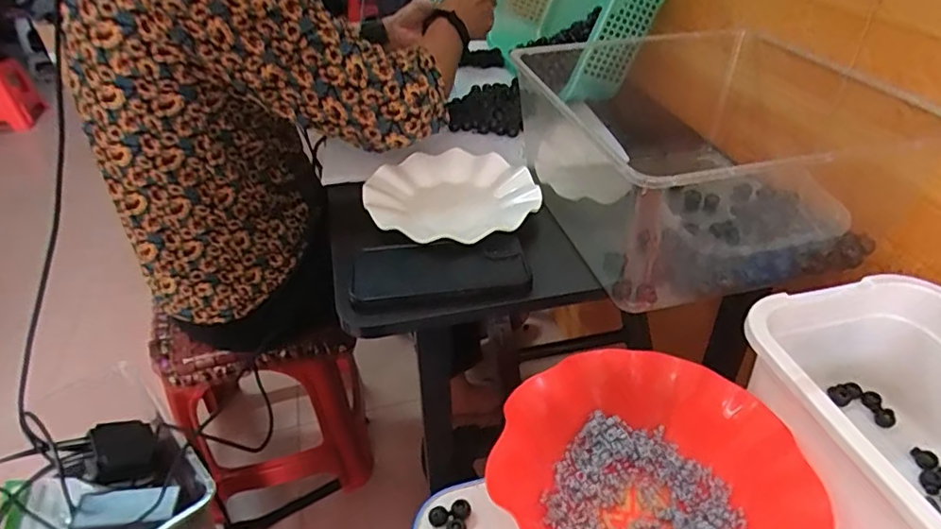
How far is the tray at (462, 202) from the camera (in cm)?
62.0
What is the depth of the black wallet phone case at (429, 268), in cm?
52.7
